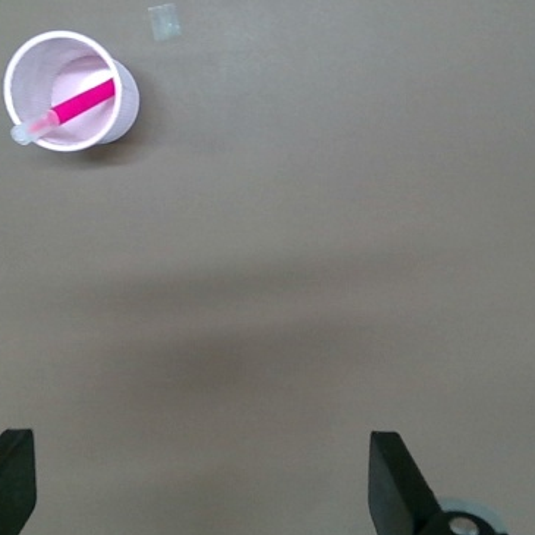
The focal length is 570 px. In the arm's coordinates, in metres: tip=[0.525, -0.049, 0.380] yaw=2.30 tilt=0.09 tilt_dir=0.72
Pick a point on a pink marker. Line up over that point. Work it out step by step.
Pink marker: at (25, 134)
Spot straight below the gripper: (230, 223)
Gap right in the image ≈ -0.147 m
Gap up in the image ≈ 0.088 m
Image right, in the arm's axes = (cos(yaw), sin(yaw)) = (cos(2.30), sin(2.30)) = (-0.666, 0.746)
Image up, in the arm's axes = (-sin(yaw), cos(yaw)) = (-0.746, -0.666)
Move = gap right × image right + gap up × image up = -0.147 × (-0.666, 0.746) + 0.088 × (-0.746, -0.666) = (0.032, -0.168) m
Goal = tip + move = (0.525, -0.049) + (0.032, -0.168) = (0.557, -0.217) m
Distance to move = √(0.032² + (-0.168)²) = 0.171 m
Lined up before moving (within 0.02 m)? 0.171 ≥ 0.02, so no
